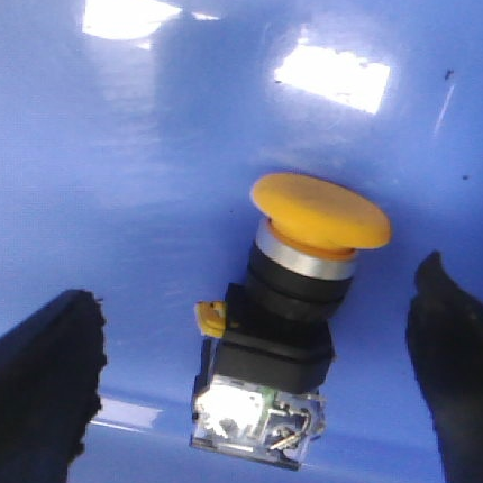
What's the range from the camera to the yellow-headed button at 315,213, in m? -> 0.136
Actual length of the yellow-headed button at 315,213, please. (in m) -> 0.037
